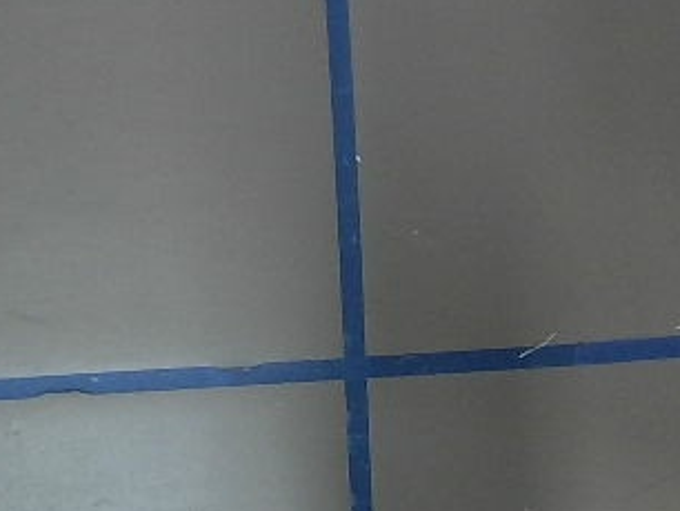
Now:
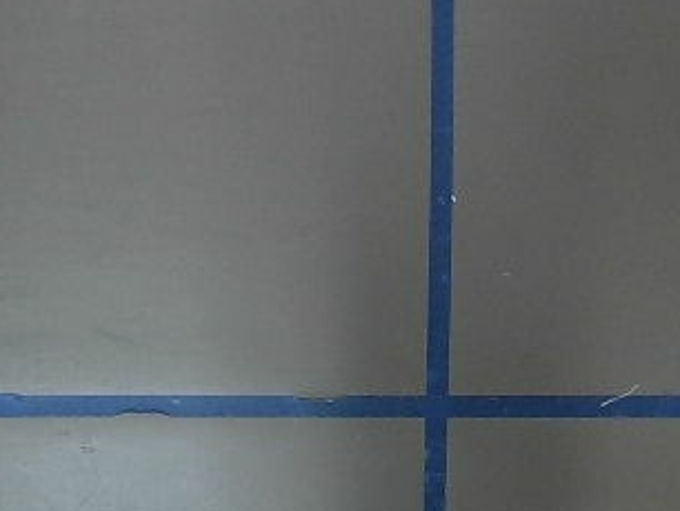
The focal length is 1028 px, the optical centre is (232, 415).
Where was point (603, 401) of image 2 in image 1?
[520, 352]
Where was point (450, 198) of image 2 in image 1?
[354, 159]
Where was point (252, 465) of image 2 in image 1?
[175, 438]
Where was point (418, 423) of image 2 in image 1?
[338, 385]
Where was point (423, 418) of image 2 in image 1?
[342, 381]
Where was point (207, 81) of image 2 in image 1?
[104, 56]
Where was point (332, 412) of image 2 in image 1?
[251, 380]
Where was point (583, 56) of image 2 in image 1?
[477, 7]
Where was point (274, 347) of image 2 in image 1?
[189, 319]
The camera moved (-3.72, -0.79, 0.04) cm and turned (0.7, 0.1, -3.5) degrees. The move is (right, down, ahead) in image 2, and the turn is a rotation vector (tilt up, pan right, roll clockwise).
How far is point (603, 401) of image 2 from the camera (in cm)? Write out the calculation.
Same point in image 1: (520, 352)
Lens distortion: small
Without the rotation = (520, 352) rotated by (-0.7, -0.1, 3.5) degrees = (521, 382)
Disparity in x = 521 - 603 = -82 px
Pixels from centre = 521 - 232 = 289 px
Depth = (focal length * move right - pixels from centre * move ahead) / disparity = (1028 * (-3.72) - 289 * 0.04) / (-82) = (-3824.16 - 11.56) / (-82) = -3835.72 / (-82) = 46.8 cm
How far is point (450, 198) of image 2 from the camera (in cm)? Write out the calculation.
Same point in image 1: (354, 159)
Lens distortion: small
Without the rotation = (354, 159) rotated by (-0.7, -0.1, 3.5) degrees = (367, 180)
Disparity in x = 367 - 450 = -83 px
Pixels from centre = 367 - 232 = 135 px
Depth = (focal length * move right - pixels from centre * move ahead) / disparity = (1028 * (-3.72) - 135 * 0.04) / (-83) = (-3824.16 - 5.4) / (-83) = -3829.56 / (-83) = 46.1 cm
